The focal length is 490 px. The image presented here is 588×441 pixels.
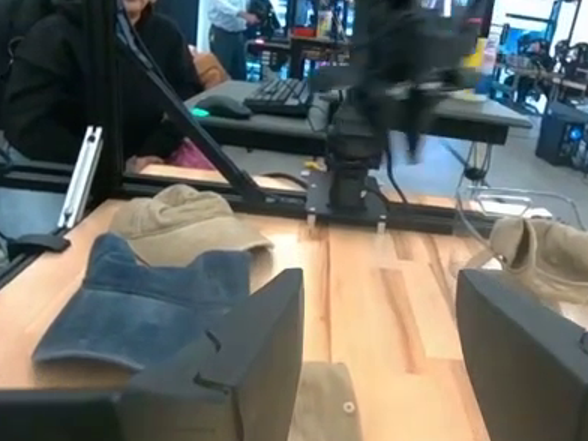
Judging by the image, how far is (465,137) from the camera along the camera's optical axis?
1.02 m

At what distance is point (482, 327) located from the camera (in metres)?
0.09

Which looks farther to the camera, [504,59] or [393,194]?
[504,59]

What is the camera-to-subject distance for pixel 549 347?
67 millimetres

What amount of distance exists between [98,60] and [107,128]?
0.301 ft

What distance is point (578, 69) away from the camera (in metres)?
4.39

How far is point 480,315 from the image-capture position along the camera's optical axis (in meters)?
0.09

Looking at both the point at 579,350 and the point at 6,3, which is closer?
the point at 579,350

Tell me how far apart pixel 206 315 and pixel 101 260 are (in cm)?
11.1

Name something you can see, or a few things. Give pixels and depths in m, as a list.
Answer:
- person (50, 84): 1.202 m

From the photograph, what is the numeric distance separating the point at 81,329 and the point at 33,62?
1026 mm

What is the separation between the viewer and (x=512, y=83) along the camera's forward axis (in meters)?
4.90

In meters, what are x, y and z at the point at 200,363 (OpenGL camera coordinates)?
(-0.012, -0.019, -0.067)

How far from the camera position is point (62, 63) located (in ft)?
3.97

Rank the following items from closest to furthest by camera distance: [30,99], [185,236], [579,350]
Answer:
[579,350] < [185,236] < [30,99]

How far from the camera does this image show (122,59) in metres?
0.68

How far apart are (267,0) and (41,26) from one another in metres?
3.37

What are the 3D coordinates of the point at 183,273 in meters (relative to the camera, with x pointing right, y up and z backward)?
(-0.106, -0.052, -0.493)
